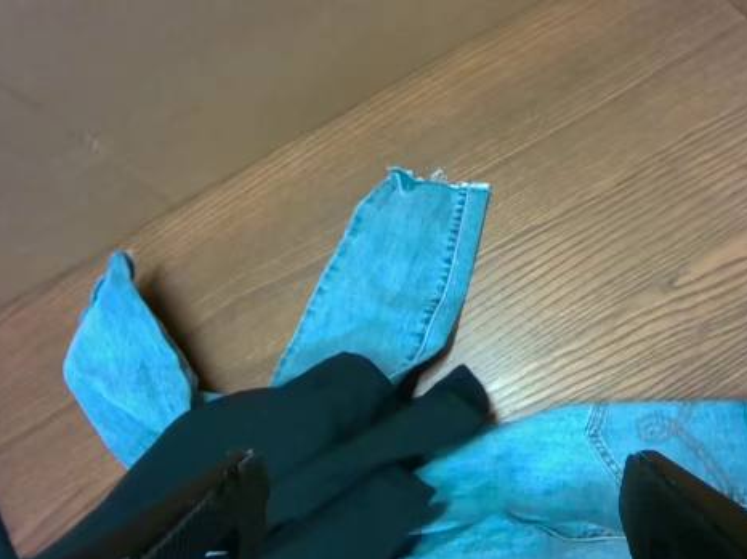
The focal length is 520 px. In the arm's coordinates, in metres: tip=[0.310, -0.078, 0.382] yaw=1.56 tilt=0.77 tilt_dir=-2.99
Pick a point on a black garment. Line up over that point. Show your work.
Black garment: at (339, 434)
Going straight down, the gripper lands at: (513, 467)
Error right in the picture ≈ -0.139 m
Error up in the picture ≈ 0.024 m
Picture right, in the arm's axes = (cos(yaw), sin(yaw)) = (cos(1.56), sin(1.56)) = (0.011, 1.000)
Picture up, in the arm's axes = (-sin(yaw), cos(yaw)) = (-1.000, 0.011)
Move = error right * picture right + error up * picture up = -0.139 * (0.011, 1.000) + 0.024 * (-1.000, 0.011) = (-0.026, -0.139) m
Target = tip + move = (0.310, -0.078) + (-0.026, -0.139) = (0.284, -0.217) m
Length of the move = sqrt((-0.026)^2 + (-0.139)^2) = 0.141 m
Lined up to begin with (within 0.02 m)? 0.141 >= 0.02, so no
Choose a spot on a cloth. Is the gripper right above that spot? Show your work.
Cloth: at (385, 306)
Going straight down, the gripper lands at: (513, 467)
Error right in the picture ≈ -0.124 m
Error up in the picture ≈ 0.154 m
Picture right, in the arm's axes = (cos(yaw), sin(yaw)) = (cos(1.56), sin(1.56)) = (0.011, 1.000)
Picture up, in the arm's axes = (-sin(yaw), cos(yaw)) = (-1.000, 0.011)
Move = error right * picture right + error up * picture up = -0.124 * (0.011, 1.000) + 0.154 * (-1.000, 0.011) = (-0.155, -0.122) m
Target = tip + move = (0.310, -0.078) + (-0.155, -0.122) = (0.155, -0.200) m
Length of the move = sqrt((-0.155)^2 + (-0.122)^2) = 0.197 m
Lined up (within 0.02 m)? 0.197 >= 0.02, so no
